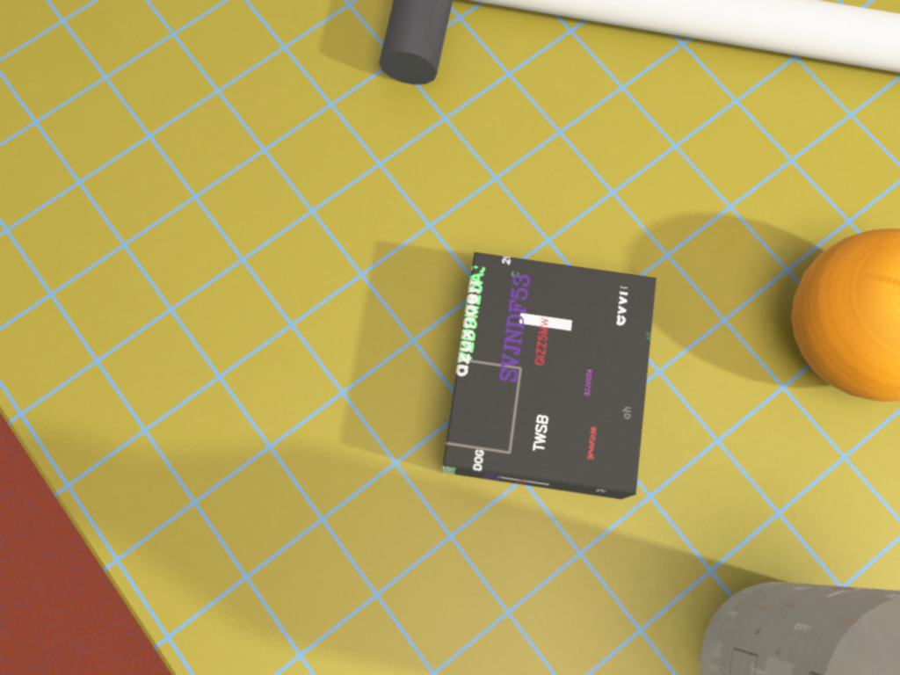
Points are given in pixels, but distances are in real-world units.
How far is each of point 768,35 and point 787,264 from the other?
0.343ft

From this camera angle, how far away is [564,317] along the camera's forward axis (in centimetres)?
34.9

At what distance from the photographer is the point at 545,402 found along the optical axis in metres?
0.341

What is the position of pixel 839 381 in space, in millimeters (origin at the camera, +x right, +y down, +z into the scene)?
(153, 17, 342)

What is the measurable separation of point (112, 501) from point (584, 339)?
8.05 inches

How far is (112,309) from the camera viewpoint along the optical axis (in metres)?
0.381

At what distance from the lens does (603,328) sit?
0.348 m

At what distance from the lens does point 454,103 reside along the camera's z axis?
1.332ft

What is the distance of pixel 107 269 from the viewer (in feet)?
1.264

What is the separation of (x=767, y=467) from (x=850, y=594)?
3.96 inches

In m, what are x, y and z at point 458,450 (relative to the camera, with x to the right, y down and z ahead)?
(0.003, 0.043, 0.336)

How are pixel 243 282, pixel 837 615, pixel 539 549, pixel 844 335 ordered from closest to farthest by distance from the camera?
1. pixel 837 615
2. pixel 844 335
3. pixel 539 549
4. pixel 243 282

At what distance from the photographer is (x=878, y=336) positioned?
1.053 ft

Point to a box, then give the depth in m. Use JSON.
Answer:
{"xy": [551, 376], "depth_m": 0.343}

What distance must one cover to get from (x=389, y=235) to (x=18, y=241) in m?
0.165

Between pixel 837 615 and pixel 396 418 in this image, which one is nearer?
pixel 837 615

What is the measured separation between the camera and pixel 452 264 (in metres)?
0.387

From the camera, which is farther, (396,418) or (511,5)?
(511,5)
